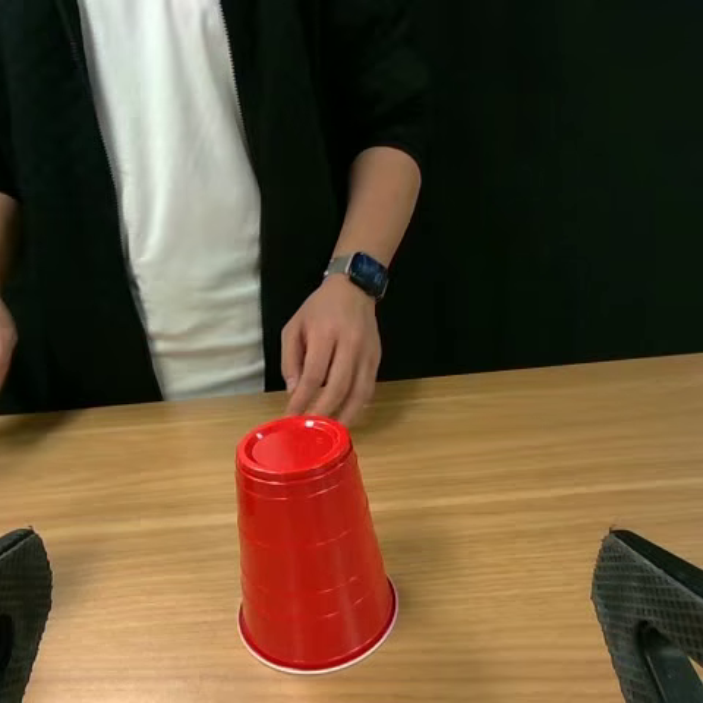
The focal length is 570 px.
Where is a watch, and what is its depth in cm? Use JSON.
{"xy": [365, 271], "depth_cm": 54.7}
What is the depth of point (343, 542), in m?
0.287
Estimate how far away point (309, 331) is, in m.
0.517
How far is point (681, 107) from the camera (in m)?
0.753
